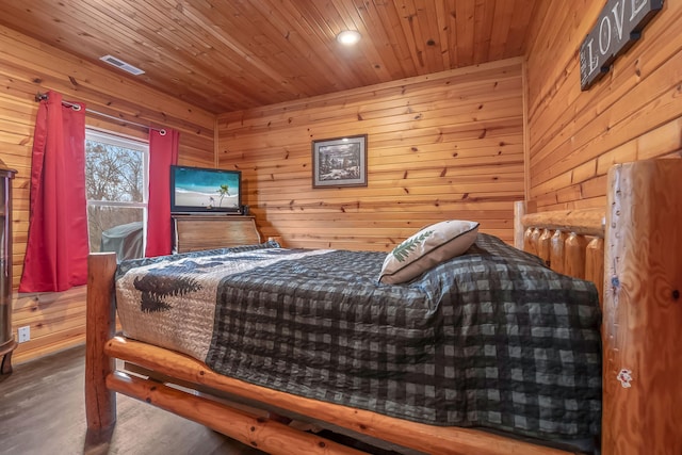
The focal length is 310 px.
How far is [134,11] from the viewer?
2.14 meters

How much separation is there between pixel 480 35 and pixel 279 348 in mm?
2755

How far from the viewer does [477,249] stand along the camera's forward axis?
1.24m

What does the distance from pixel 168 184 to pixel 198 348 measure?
2658 mm

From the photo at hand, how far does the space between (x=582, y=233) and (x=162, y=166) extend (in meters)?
3.68

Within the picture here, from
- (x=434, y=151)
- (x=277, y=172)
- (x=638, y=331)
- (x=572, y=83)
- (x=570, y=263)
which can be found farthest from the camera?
(x=277, y=172)

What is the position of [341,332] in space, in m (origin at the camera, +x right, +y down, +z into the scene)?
(0.00, 0.35, 1.02)

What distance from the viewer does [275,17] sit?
87.9 inches

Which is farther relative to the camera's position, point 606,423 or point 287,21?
point 287,21

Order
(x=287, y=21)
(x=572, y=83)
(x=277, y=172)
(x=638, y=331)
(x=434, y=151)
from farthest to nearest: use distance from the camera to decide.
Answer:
1. (x=277, y=172)
2. (x=434, y=151)
3. (x=287, y=21)
4. (x=572, y=83)
5. (x=638, y=331)

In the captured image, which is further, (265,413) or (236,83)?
(236,83)

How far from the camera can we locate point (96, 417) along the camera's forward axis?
152 centimetres

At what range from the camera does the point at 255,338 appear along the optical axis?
1163 mm

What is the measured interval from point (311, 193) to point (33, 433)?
9.42 ft

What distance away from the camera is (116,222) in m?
3.20

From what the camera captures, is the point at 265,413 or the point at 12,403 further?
the point at 12,403

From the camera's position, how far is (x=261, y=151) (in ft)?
13.1

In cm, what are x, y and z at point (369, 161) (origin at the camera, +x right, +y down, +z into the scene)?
(31, -73, 341)

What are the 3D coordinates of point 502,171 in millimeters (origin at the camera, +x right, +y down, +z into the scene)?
(1517, -531, 2896)

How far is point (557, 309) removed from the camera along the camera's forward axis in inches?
30.7

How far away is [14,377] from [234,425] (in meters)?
2.07

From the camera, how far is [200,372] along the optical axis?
4.05ft

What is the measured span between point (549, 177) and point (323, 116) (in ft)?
7.98
